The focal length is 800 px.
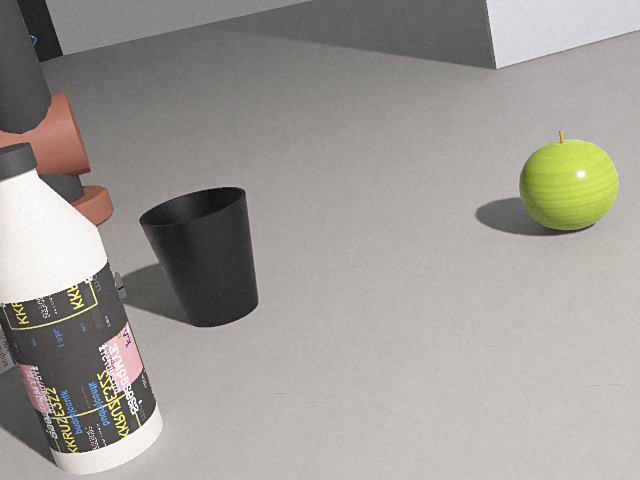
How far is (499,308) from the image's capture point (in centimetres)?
55.4

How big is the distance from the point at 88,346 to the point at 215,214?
173mm

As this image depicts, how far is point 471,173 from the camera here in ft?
2.828

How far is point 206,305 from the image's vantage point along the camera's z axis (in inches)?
24.64

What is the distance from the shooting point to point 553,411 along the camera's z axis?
1.405 ft

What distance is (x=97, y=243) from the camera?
1.513 ft

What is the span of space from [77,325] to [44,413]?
0.204 feet

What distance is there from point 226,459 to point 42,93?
650mm

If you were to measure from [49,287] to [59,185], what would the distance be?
0.594 meters

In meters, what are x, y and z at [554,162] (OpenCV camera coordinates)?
(0.183, -0.060, 0.622)

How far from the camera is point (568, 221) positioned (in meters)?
0.629

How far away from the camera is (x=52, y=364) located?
45.0 cm

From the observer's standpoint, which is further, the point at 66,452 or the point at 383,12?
the point at 383,12

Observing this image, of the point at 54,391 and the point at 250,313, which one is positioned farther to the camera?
the point at 250,313

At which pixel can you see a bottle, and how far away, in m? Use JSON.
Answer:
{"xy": [69, 326], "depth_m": 0.446}

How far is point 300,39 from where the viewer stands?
277.1cm

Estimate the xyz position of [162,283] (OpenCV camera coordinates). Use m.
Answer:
(-0.149, 0.041, 0.758)

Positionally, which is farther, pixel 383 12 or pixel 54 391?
pixel 383 12
